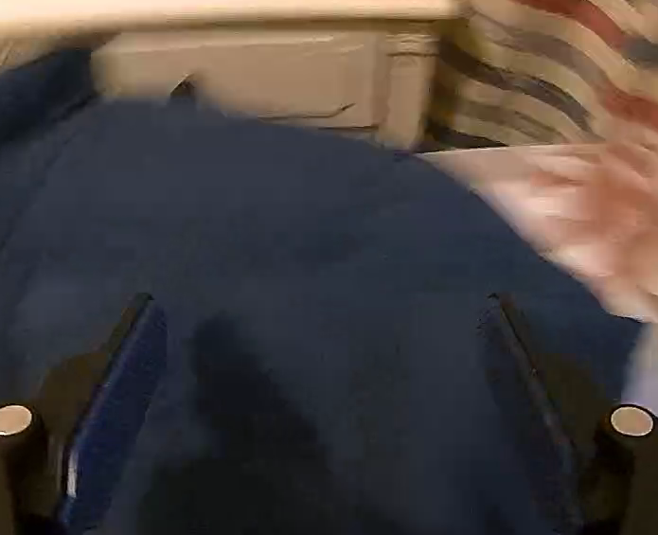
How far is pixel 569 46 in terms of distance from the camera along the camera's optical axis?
0.559 m

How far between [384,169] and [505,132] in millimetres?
559

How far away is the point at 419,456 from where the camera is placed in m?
0.127

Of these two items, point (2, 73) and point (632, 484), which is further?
point (2, 73)

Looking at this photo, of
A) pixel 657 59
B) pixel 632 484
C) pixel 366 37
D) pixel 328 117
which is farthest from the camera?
pixel 328 117

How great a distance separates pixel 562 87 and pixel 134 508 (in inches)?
24.87

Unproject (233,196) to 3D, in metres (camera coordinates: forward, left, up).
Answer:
(0.169, 0.028, 0.020)

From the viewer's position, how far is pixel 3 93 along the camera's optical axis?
188 millimetres

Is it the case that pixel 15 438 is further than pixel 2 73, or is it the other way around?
pixel 2 73

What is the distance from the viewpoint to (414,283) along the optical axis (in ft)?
0.500

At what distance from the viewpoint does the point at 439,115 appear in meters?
0.680

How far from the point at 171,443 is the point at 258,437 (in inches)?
0.80

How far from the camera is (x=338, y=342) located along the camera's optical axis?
0.143 meters

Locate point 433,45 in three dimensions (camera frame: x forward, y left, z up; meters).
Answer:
(0.524, -0.101, 0.209)

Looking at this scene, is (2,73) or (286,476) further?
(2,73)

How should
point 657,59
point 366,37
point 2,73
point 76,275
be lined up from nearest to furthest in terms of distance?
point 76,275
point 2,73
point 657,59
point 366,37

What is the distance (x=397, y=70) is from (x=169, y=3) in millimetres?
229

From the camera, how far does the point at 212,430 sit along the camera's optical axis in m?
0.131

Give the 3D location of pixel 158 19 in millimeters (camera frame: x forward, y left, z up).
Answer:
(492, 160, 226)

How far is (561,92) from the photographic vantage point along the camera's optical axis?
2.013 feet

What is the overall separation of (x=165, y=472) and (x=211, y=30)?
47.2 centimetres

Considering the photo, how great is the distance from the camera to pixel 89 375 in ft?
0.290

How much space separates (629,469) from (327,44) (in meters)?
0.506
